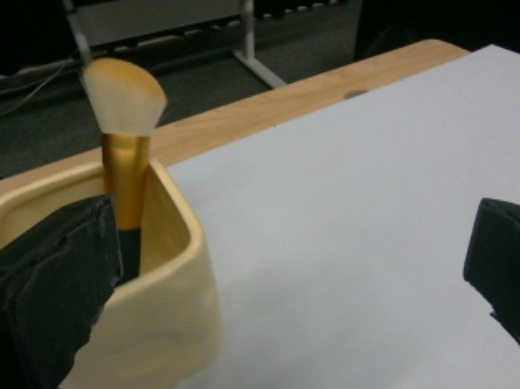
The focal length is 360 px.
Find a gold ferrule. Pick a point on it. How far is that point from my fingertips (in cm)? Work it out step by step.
Where the fingertips would meet: at (289, 221), depth ≈ 11.4 cm
Gold ferrule: at (124, 147), depth ≈ 16.4 cm
Forward = object depth − fingertip depth = 16.4 − 11.4 = 5.0 cm
Right of the fingertips ≈ -7.1 cm
Down from the fingertips ≈ -3.1 cm
Total distance = √(forward² + right² + down²) = √(5.0² + (-7.1)² + (-3.1)²) = 9.2 cm
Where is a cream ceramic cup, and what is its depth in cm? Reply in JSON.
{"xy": [152, 343], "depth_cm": 15.6}
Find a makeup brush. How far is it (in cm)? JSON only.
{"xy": [124, 89], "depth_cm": 15.4}
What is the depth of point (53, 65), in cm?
184.8
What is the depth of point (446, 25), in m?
1.218
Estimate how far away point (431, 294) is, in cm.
25.1
